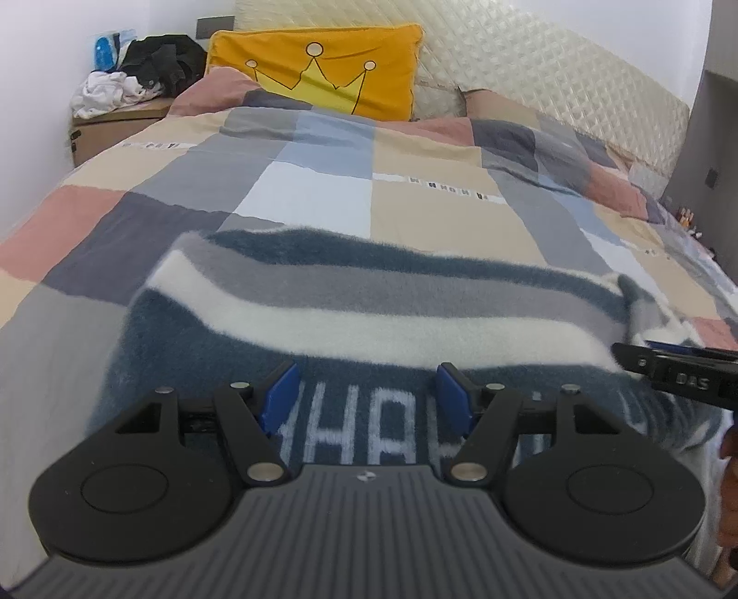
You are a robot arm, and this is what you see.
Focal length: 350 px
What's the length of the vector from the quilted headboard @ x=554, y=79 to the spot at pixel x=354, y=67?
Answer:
approx. 0.678 m
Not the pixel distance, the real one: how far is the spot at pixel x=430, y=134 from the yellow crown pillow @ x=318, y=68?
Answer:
approx. 0.383 m
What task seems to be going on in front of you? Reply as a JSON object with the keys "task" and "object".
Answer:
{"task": "handling or folding fabric on a bed", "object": "striped blue, grey and white fabric item"}
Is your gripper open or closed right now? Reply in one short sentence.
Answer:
My gripper is open.
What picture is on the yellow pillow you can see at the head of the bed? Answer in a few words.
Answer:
A crown
